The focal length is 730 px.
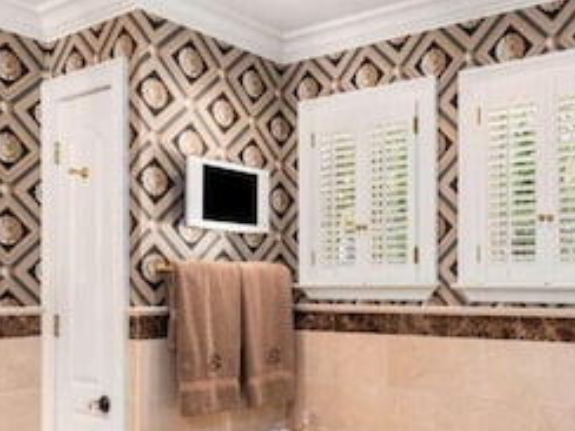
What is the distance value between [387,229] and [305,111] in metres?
0.77

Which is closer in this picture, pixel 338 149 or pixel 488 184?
pixel 488 184

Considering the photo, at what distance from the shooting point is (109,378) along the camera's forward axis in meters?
3.12

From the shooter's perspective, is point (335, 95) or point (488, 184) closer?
point (488, 184)

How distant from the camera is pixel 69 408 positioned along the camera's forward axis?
130 inches

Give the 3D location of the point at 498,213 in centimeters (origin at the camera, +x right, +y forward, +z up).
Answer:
(87, 291, 1)

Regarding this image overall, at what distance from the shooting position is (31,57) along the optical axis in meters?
3.54

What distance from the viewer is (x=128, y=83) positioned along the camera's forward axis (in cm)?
316

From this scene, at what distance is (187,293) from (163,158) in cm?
57

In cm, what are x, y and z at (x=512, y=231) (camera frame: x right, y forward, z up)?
(91, 285, -6)

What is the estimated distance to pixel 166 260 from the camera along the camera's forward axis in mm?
3187

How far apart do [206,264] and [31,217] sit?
83 cm

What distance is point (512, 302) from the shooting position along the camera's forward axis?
285cm

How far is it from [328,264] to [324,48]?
1034 mm

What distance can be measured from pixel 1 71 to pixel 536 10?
7.41 feet

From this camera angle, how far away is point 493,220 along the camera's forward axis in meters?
2.91

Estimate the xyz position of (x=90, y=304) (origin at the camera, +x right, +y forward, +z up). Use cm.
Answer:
(-81, 323, -39)

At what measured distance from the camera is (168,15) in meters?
3.25

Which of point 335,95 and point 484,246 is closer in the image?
point 484,246

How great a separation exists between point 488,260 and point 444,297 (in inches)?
11.2

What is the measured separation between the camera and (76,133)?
340cm
